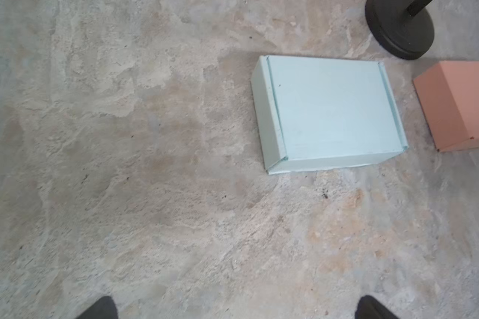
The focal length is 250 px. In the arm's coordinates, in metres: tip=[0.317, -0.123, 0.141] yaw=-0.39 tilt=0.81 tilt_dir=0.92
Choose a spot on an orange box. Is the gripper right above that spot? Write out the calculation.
Orange box: pixel (476, 107)
Going straight down, the gripper lands at: (192, 277)
Error right in the picture ~ 0.349 m
Error up in the picture ~ 0.182 m
Picture right, in the arm's axes = (cos(yaw), sin(yaw)) = (cos(-0.39), sin(-0.39)) = (0.925, -0.380)
Picture up, in the arm's axes = (-sin(yaw), cos(yaw)) = (0.380, 0.925)
Move = error right * picture right + error up * picture up = 0.349 * (0.925, -0.380) + 0.182 * (0.380, 0.925) = (0.392, 0.036) m
New position = tip + move = (0.317, -0.123) + (0.392, 0.036) = (0.709, -0.087) m
Distance to move = sqrt(0.392**2 + 0.036**2) = 0.394 m
Lined up (within 0.02 m)? 0.394 >= 0.02, so no
